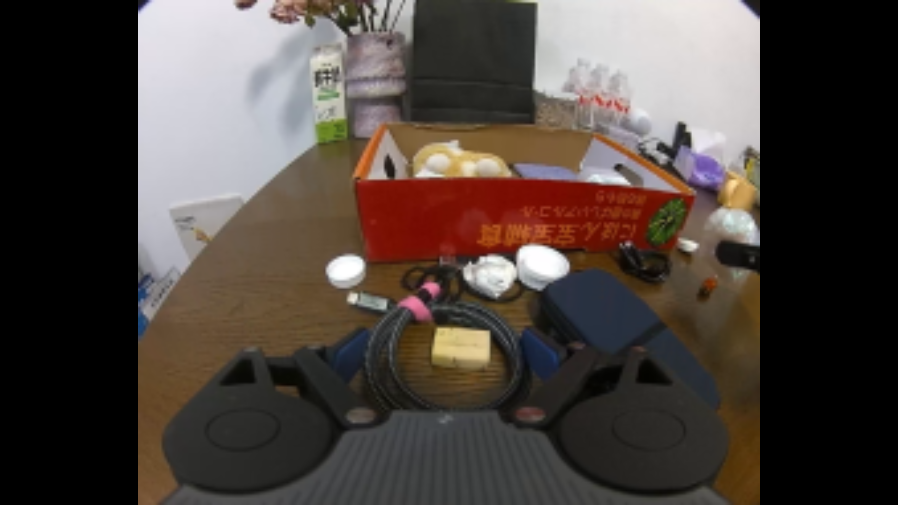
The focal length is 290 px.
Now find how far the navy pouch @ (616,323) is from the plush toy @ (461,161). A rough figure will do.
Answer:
22 centimetres.
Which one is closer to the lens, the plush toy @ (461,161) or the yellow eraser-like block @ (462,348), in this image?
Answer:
The yellow eraser-like block.
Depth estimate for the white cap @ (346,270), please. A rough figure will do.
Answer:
21 centimetres.
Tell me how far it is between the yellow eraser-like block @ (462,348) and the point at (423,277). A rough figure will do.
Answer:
7 centimetres.
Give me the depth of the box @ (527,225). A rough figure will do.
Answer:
22 centimetres.
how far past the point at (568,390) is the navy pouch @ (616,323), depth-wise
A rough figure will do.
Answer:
8 centimetres.
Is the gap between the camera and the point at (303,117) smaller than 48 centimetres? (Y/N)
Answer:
N.
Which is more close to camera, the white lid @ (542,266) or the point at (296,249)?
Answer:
The white lid @ (542,266).
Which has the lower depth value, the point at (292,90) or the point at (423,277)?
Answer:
The point at (423,277).
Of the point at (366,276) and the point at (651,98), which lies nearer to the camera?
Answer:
The point at (366,276).
